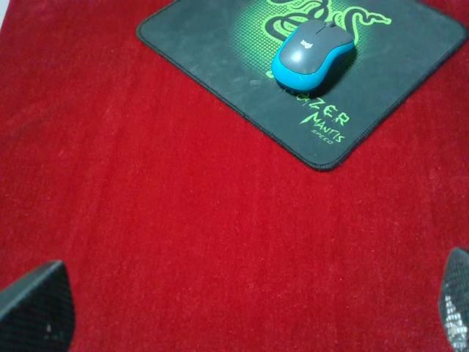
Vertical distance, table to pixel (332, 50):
1.3 inches.
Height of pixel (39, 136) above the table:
0.0 inches.
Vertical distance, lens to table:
13.5 inches.
